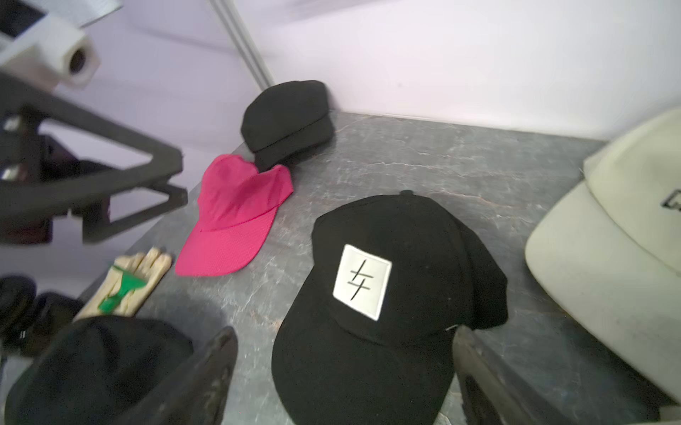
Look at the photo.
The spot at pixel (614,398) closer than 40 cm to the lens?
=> Yes
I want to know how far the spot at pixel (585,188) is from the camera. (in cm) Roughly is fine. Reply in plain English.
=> The spot at pixel (585,188) appears at a camera distance of 24 cm.
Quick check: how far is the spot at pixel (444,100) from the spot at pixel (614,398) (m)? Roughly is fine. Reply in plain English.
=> The spot at pixel (444,100) and the spot at pixel (614,398) are 0.35 m apart.
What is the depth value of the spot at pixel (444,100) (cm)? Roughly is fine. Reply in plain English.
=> The spot at pixel (444,100) lies at roughly 37 cm from the camera.
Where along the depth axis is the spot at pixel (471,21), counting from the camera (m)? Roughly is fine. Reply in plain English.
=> In this image, the depth of the spot at pixel (471,21) is roughly 0.29 m.
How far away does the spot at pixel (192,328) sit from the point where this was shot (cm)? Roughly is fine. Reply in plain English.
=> The spot at pixel (192,328) lies at roughly 32 cm from the camera.
